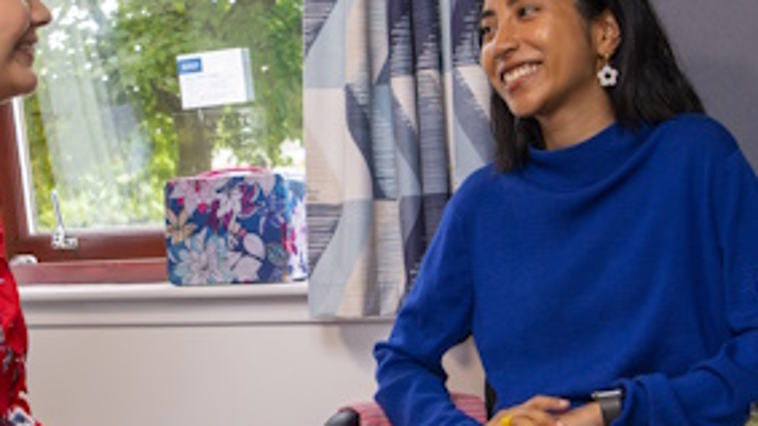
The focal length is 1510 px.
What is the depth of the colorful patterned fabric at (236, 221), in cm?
294.3
